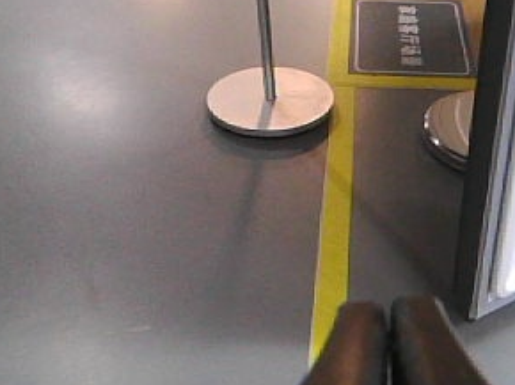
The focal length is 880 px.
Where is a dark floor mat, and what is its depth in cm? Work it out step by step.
Position in the image: (411, 38)
Edges: (353, 35), (468, 40)
Size in pixels = sqrt((468 - 353)**2 + (40 - 35)**2) = 115 px
Physical size ~ 29.3 cm
Distance = focal length * physical size / size in pixels = 880 * 29.3 / 115 = 224.2 cm
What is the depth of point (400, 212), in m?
1.608
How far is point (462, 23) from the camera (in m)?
2.308
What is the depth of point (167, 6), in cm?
232.0
